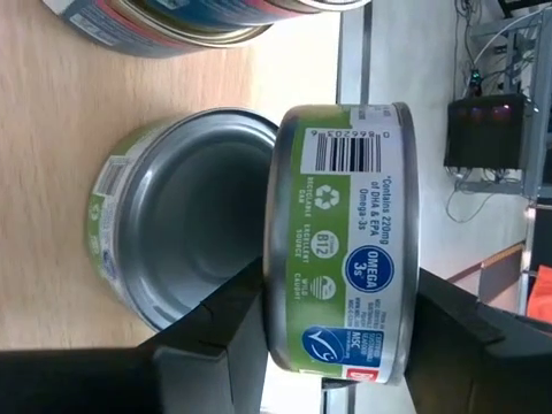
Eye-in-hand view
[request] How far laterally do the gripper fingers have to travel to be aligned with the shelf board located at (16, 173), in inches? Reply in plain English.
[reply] The TCP must translate sideways to align with the shelf board located at (16, 173), by 7.3 in left.
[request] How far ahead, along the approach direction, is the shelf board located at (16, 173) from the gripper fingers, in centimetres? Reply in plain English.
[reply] Projected onto the approach axis, the distance from the fingertips to the shelf board located at (16, 173) comes to 12.6 cm.
